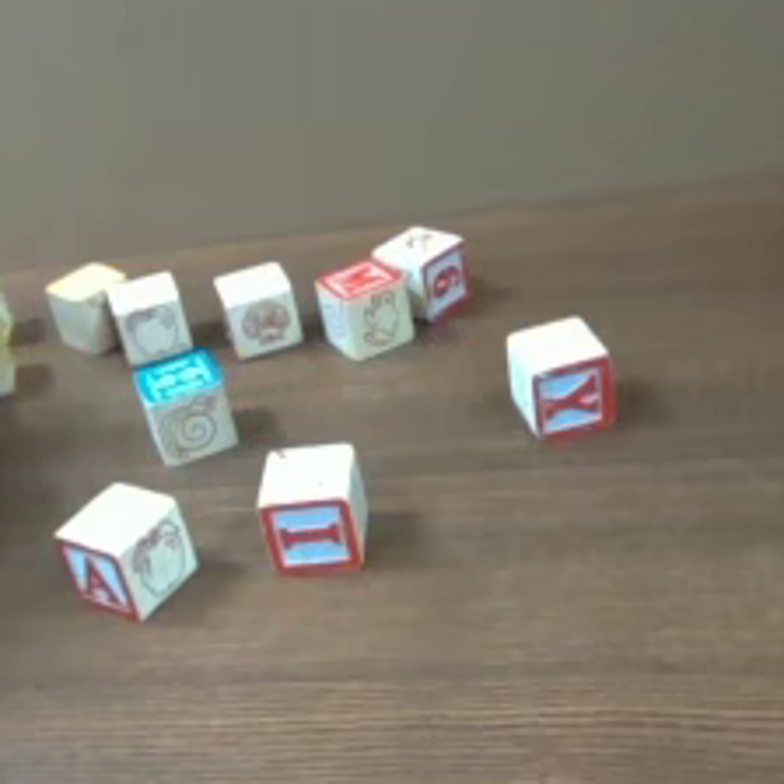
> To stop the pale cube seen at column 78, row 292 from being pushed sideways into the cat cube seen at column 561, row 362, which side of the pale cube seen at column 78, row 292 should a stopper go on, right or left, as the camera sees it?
right
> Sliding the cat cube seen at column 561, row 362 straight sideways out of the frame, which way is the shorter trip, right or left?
right
